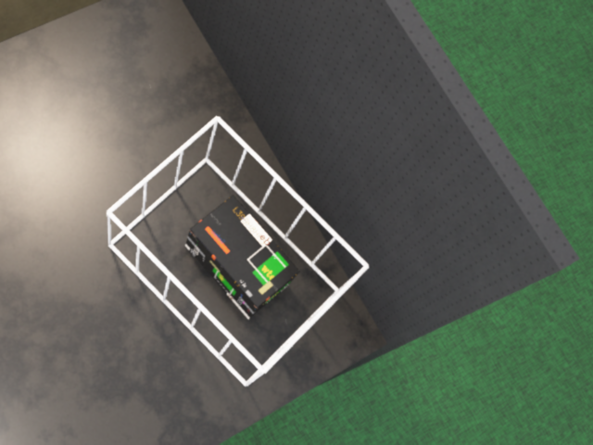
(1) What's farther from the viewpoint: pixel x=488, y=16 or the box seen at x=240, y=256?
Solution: Pixel x=488, y=16.
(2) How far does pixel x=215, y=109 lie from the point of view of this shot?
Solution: 113.8 centimeters.
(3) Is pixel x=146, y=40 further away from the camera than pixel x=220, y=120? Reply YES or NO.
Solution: YES.
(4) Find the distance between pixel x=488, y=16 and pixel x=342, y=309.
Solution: 140.9 centimeters.
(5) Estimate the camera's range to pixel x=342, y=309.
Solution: 109.3 centimeters.
